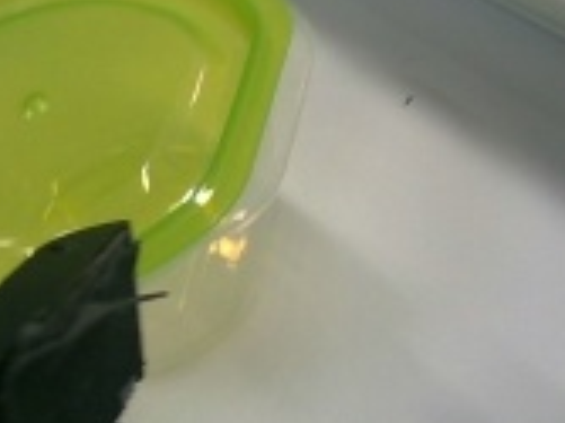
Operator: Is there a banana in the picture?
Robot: No, there is no banana in view.
Operator: The surface at 208,329 — depth? (in centimetres)
Robot: 18.6
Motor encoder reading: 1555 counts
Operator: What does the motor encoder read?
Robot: The motor encoder reads 1555 counts.
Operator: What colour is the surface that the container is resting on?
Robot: The surface is white.
Operator: From where the camera stands, is the surface at 275,306 or the surface at 18,414 closer?
Robot: surface at 18,414
Operator: From the camera, how far is the tub at pixel 21,123? (in centimetres)
Robot: 16.8
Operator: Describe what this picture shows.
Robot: A clear plastic container with a bright green lid sits on a white surface, with a dark gripper part at the lower left.
